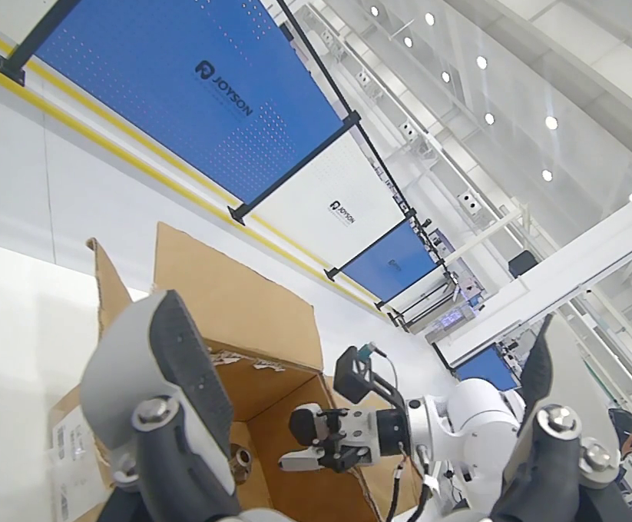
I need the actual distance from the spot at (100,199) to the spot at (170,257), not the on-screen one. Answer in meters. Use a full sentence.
Going straight from the spot at (100,199) to the spot at (170,257) covers 1.60 m.
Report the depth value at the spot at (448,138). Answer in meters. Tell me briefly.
The spot at (448,138) sits 8.19 m from the camera.
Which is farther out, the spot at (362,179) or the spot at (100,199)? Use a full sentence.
Of the spot at (362,179) and the spot at (100,199), the one sitting further away is the spot at (362,179).
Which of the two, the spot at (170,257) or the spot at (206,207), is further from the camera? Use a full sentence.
Of the spot at (170,257) and the spot at (206,207), the one with the larger depth is the spot at (206,207).
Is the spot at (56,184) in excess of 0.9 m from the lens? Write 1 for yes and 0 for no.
1
